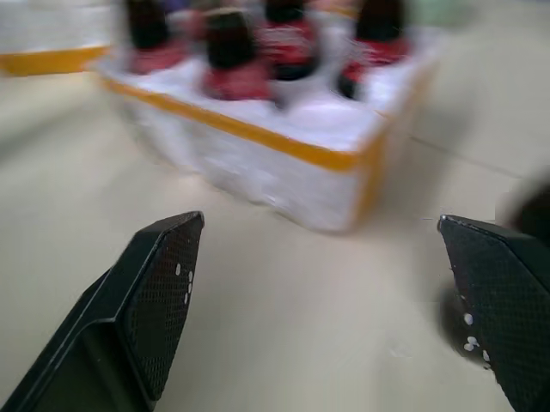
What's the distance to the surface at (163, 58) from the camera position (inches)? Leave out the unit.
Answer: 9.5
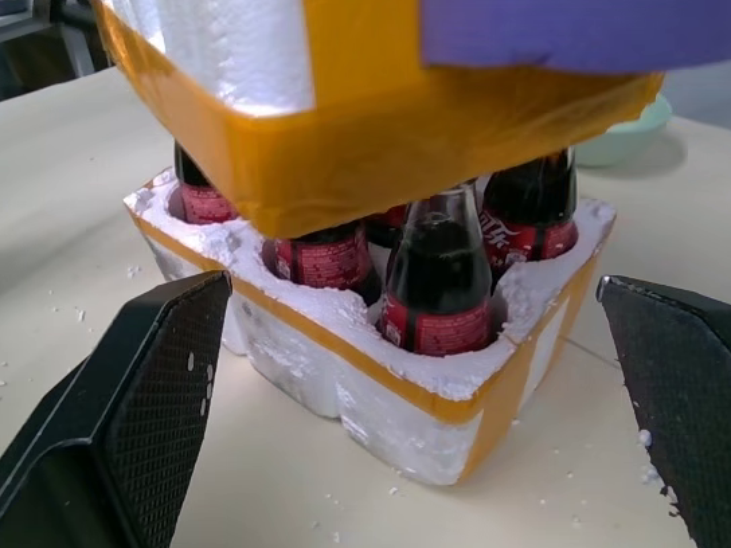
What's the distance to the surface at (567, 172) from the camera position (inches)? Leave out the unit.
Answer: 10.6
